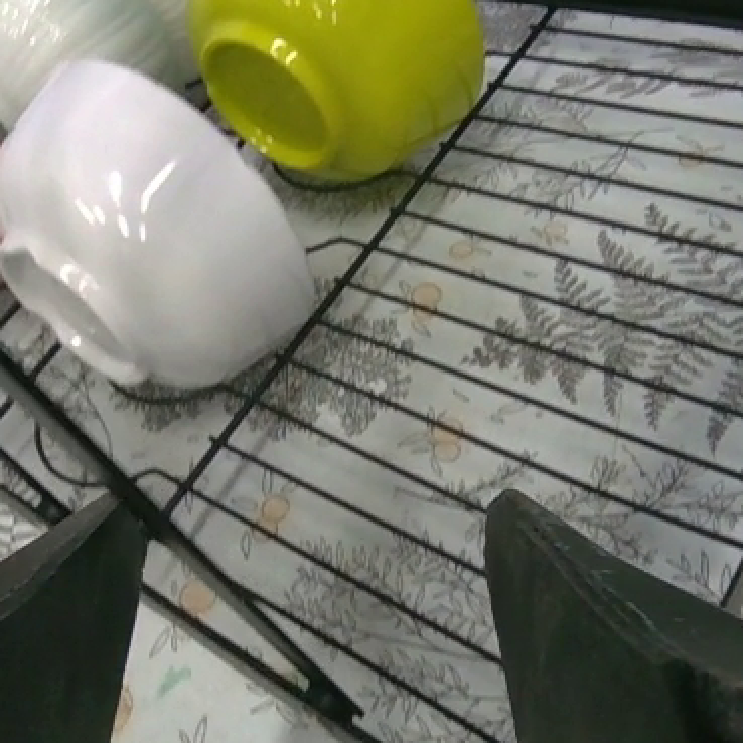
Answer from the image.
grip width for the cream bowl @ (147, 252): 3.8 inches.
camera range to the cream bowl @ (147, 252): 9.2 inches.
